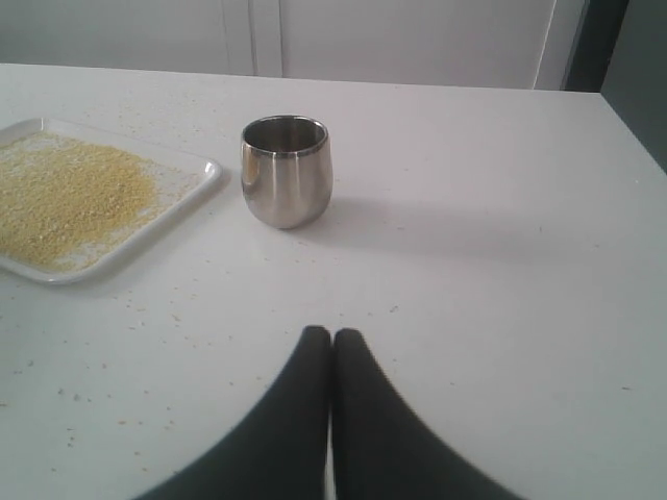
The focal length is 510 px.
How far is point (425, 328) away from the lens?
36.3cm

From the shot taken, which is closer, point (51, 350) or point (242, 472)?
point (242, 472)

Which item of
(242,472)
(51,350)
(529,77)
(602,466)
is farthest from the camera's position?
(529,77)

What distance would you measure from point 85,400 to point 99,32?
112.2 centimetres

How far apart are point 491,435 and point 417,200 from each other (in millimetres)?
254

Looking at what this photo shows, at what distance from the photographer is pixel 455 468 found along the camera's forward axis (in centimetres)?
7.1

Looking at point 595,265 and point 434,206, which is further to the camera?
point 434,206

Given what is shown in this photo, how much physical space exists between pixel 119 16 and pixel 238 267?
1.00m

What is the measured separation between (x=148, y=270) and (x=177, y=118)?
0.31m

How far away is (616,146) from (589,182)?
10.2 centimetres

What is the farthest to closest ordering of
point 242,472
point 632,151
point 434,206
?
point 632,151 > point 434,206 > point 242,472

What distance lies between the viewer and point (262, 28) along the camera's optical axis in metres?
1.17

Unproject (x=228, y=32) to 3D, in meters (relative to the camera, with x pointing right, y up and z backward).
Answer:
(-0.240, 0.459, -1.191)

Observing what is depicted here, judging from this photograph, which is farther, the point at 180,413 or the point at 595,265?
the point at 595,265

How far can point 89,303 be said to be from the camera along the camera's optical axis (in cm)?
38.7

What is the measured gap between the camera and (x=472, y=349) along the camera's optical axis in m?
0.35

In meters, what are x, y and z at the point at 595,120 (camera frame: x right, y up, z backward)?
(0.330, 0.140, -0.651)

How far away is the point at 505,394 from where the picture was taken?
0.32 meters

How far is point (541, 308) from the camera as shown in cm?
37.8

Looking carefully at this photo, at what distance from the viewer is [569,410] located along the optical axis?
12.10 inches

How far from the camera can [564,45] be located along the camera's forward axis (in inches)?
40.71

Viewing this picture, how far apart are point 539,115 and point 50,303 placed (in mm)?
590

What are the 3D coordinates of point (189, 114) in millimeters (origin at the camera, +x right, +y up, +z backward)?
(-190, 156, -681)
